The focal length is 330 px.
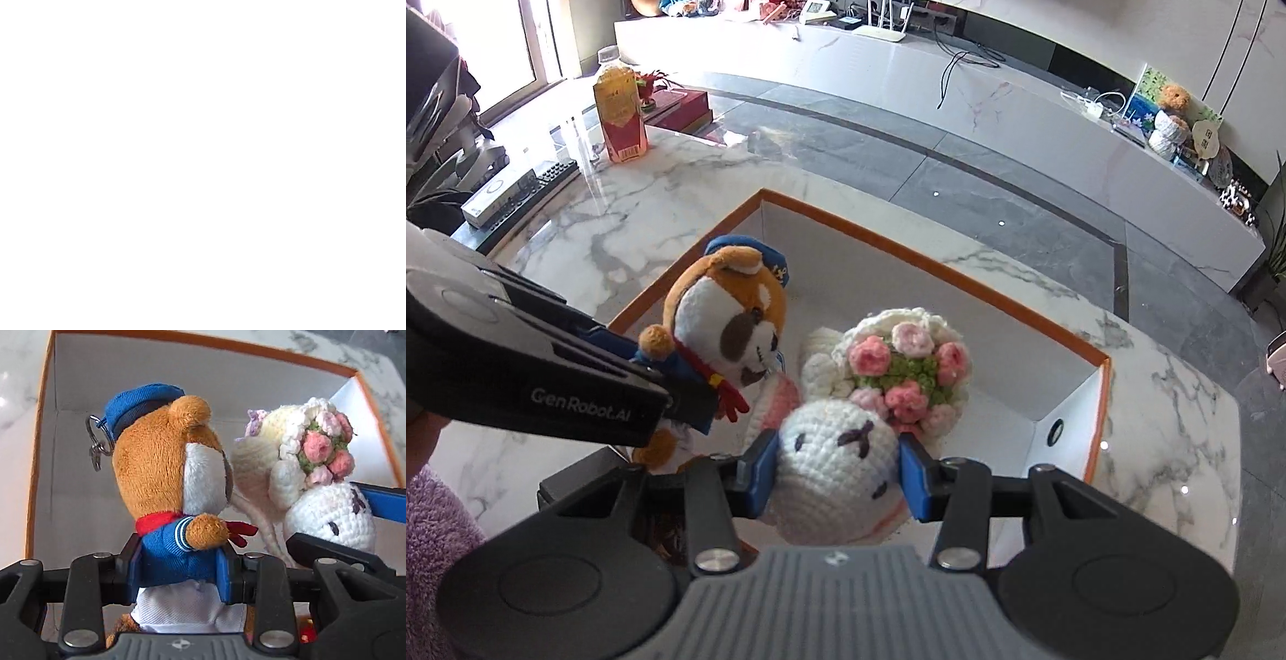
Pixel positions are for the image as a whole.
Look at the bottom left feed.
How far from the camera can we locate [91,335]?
22.2 cm

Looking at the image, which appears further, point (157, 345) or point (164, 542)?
point (157, 345)

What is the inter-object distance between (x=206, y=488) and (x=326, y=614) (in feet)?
0.197

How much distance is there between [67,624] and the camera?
0.215 ft

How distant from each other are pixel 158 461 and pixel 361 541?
8.8 cm

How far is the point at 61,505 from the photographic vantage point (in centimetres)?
24.8

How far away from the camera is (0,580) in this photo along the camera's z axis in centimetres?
7.9

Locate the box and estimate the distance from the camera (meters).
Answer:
(201,337), 0.246 meters

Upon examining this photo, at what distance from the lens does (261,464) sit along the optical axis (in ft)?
0.481

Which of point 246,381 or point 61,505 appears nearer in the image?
point 61,505

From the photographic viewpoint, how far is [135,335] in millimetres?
232

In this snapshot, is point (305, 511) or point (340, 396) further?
point (340, 396)

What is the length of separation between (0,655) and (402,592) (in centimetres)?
9.3

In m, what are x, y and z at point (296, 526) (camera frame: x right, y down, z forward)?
(0.040, 0.014, 0.140)

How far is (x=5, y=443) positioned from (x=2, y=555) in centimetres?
10.4

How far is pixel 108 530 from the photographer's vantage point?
9.84 inches

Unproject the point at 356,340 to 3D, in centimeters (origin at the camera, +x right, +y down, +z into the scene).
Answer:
(76.6, -72.9, 138.2)

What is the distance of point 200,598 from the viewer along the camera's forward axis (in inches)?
4.61

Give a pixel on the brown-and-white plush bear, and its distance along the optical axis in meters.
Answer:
(168, 470), 0.116 meters
